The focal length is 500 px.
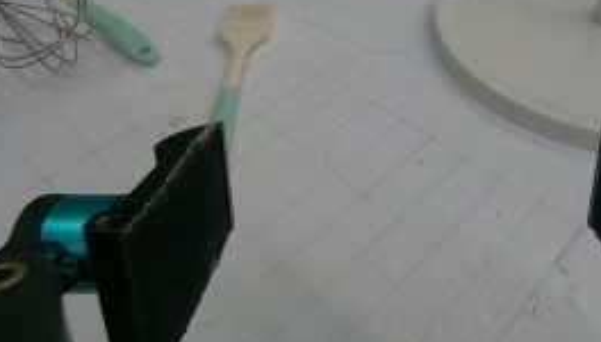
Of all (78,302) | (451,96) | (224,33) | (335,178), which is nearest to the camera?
(78,302)

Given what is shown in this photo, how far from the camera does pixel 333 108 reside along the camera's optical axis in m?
0.26

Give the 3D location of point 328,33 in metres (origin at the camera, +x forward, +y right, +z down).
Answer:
(0.309, 0.019, -0.088)

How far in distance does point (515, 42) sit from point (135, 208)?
0.25m

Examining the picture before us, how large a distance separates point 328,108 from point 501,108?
89 millimetres

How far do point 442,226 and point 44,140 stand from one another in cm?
20.3

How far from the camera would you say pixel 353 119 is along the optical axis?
25.1 centimetres

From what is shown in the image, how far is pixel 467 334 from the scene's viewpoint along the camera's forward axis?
17.1 cm

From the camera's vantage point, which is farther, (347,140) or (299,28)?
(299,28)

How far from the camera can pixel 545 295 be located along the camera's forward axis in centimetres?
17.6

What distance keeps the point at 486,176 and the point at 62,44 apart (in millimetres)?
275

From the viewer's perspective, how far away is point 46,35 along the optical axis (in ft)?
1.12

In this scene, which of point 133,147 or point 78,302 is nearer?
point 78,302

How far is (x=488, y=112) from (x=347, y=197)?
0.09 m

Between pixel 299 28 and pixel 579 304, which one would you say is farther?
pixel 299 28

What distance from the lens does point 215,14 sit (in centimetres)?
33.7

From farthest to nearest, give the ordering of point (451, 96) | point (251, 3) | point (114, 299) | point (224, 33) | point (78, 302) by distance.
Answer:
point (251, 3)
point (224, 33)
point (451, 96)
point (78, 302)
point (114, 299)

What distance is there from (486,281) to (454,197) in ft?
0.14

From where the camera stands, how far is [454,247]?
0.19 meters

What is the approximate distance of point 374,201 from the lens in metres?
0.21

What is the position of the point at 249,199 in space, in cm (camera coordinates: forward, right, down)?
(22.4, -2.2, 1.2)

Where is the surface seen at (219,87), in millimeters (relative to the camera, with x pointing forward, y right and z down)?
(282, -44, -47)

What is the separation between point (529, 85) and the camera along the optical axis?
0.24 m
